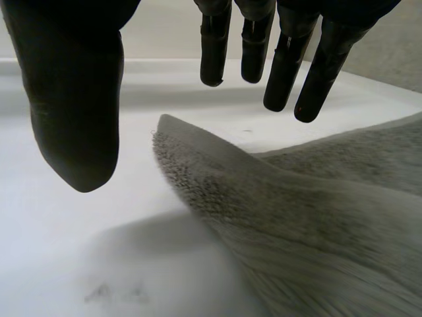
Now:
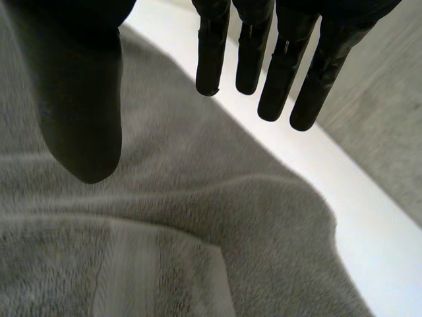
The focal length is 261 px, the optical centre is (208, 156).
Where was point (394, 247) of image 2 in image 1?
out of view
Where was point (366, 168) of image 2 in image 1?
out of view
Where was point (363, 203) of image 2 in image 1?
out of view
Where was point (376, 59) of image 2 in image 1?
out of view
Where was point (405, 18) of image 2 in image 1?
out of view
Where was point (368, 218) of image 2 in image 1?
out of view
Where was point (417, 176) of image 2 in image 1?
out of view
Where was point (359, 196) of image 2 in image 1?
out of view
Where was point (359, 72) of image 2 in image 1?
out of view
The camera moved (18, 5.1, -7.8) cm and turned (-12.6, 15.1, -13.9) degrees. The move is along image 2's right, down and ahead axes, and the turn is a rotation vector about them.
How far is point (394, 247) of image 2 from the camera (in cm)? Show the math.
In image 1: out of view, so can't triangulate
Depth by eye ≈ 38.8 cm
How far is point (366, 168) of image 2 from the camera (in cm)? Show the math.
In image 1: out of view, so can't triangulate
Depth by eye ≈ 54.8 cm
